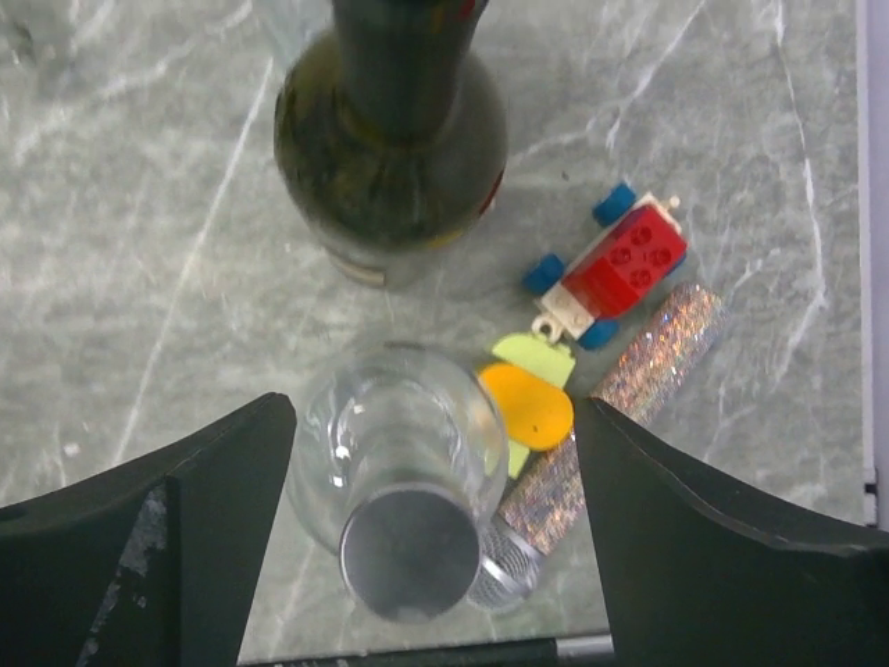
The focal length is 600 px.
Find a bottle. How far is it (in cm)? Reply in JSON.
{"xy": [391, 121], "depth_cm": 13.9}
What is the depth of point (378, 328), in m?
0.37
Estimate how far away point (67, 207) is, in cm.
34.9
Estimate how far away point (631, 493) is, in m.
0.10
